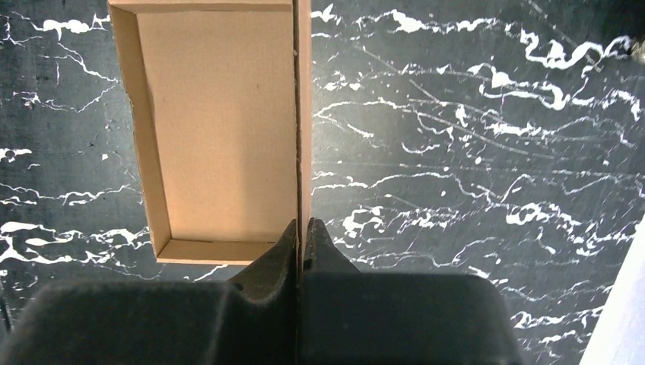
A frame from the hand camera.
(1) How far to the left or right of where the gripper is pointing is the box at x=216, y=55? Round it. Say it as you would aloud.
Solution: Seven centimetres to the left.
(2) Forward gap along the tool axis between gripper tips and the box? Round it. Say it as you would aloud.
Solution: Sixteen centimetres.
